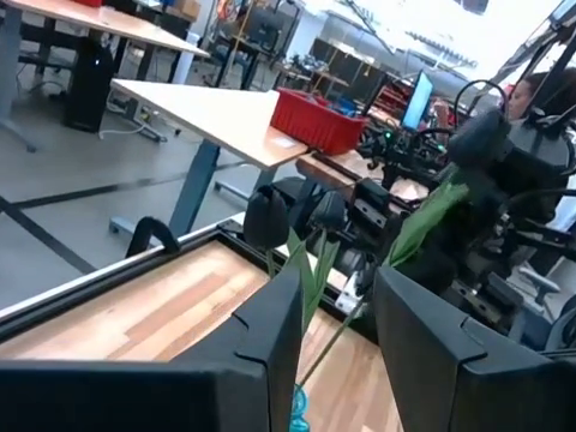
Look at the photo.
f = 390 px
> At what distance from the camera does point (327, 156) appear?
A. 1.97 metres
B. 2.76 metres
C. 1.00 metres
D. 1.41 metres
A
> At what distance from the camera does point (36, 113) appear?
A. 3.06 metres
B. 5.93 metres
A
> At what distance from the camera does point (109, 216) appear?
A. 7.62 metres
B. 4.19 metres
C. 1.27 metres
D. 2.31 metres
D
